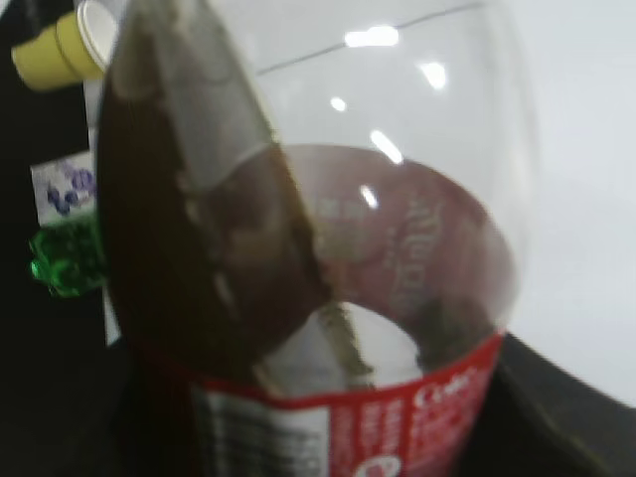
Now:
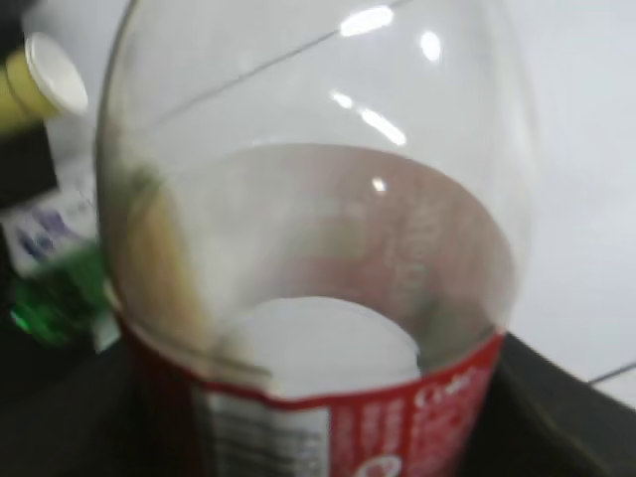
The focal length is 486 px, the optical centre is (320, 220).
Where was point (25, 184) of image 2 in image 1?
[57, 139]
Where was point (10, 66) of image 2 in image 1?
[60, 23]
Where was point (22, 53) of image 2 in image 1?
[74, 11]
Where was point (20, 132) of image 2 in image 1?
[59, 89]
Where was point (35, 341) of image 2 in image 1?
[48, 292]
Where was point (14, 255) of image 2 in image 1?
[38, 205]
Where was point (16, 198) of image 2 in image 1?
[47, 152]
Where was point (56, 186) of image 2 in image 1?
[86, 146]
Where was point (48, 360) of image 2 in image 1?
[57, 313]
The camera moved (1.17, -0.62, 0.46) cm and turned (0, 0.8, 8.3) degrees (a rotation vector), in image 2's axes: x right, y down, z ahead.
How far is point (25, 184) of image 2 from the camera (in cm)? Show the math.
In image 1: (57, 139)
Lens distortion: small
With the camera's turn undone = (57, 139) rotated by (0, -0.8, -8.3) degrees = (39, 178)
Parallax in x = 39 - 25 = 14 px
Pixels from centre = 39 - 320 = -281 px
Depth = (focal length * move right - pixels from centre * move ahead) / parallax = (486 * 1.17 - (-281) * 0.46) / 14 = (568.62 - (-129.26)) / 14 = 697.88 / 14 = 49.8 cm
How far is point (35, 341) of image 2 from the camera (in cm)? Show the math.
In image 1: (48, 292)
Lens distortion: small
With the camera's turn undone = (48, 292) rotated by (0, -0.8, -8.3) degrees = (52, 332)
Parallax in x = 52 - 35 = 17 px
Pixels from centre = 52 - 320 = -268 px
Depth = (focal length * move right - pixels from centre * move ahead) / parallax = (486 * 1.17 - (-268) * 0.46) / 17 = (568.62 - (-123.28)) / 17 = 691.9 / 17 = 40.7 cm
